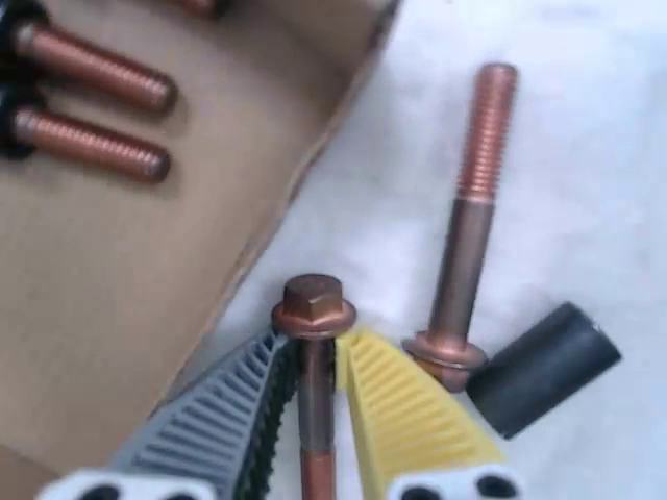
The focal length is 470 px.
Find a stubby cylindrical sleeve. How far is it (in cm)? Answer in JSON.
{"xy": [543, 368], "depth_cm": 13.3}
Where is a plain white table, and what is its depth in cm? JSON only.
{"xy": [585, 125], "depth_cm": 12.1}
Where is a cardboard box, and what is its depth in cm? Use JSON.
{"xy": [125, 313], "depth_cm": 15.7}
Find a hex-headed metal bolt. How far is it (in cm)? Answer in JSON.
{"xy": [314, 306], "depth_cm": 11.7}
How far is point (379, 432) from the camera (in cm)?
9.0
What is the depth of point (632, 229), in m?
0.13
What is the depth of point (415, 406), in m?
0.10
